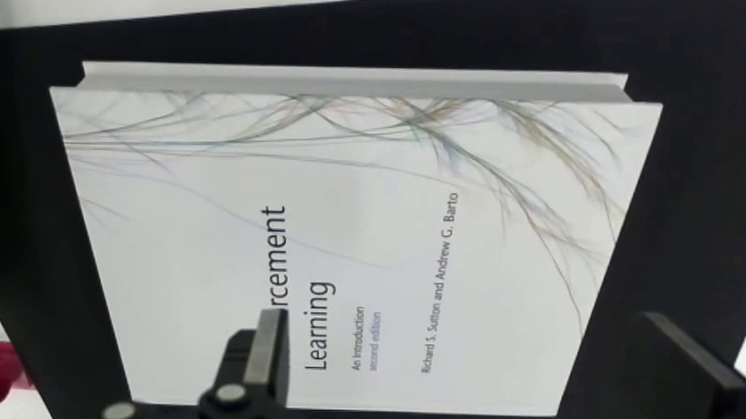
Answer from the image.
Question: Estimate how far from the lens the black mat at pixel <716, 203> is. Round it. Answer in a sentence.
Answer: The black mat at pixel <716, 203> has a depth from the camera of 30 cm.

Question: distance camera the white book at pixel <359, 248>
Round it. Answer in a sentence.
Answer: The z-distance from the camera to the white book at pixel <359, 248> is 28 cm.

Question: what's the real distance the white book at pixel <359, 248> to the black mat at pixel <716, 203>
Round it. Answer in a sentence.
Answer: The white book at pixel <359, 248> and the black mat at pixel <716, 203> sit about 18 cm from each other.

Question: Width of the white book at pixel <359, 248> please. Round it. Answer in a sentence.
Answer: From the image, the width of the white book at pixel <359, 248> is estimated at 24 cm.

